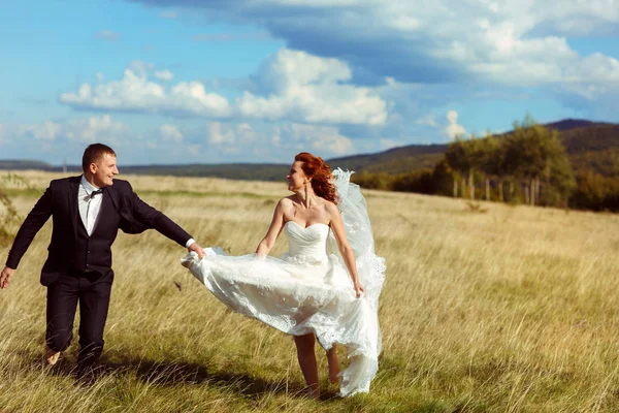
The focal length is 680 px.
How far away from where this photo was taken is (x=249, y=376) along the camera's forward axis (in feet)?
20.4

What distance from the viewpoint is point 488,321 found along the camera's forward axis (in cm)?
874

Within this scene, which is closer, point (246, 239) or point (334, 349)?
point (334, 349)

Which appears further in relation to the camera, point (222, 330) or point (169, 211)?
point (169, 211)

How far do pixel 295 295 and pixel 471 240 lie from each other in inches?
516

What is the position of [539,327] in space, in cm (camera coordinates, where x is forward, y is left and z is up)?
(856, -291, -153)

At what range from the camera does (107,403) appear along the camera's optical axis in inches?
200

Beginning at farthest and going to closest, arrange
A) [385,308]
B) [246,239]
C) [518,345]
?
[246,239], [385,308], [518,345]

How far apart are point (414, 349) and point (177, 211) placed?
15.8 m

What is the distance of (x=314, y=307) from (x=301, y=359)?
548mm

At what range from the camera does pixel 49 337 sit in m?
5.60

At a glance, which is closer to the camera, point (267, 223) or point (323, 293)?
point (323, 293)

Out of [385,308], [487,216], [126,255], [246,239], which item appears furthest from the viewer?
[487,216]

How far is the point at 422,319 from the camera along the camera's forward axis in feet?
27.8

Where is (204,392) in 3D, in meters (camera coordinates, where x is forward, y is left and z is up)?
(5.41, 0.84, -1.49)

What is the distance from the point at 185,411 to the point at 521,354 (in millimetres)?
3744

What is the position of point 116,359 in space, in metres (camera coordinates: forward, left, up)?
(6.45, 1.85, -1.46)

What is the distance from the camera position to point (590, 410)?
5.59 meters

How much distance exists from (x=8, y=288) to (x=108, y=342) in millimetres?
2243

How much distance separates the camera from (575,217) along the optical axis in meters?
36.7

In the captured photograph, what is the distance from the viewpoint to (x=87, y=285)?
550 centimetres

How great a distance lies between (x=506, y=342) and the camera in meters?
7.64

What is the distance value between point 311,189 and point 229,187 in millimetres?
46102
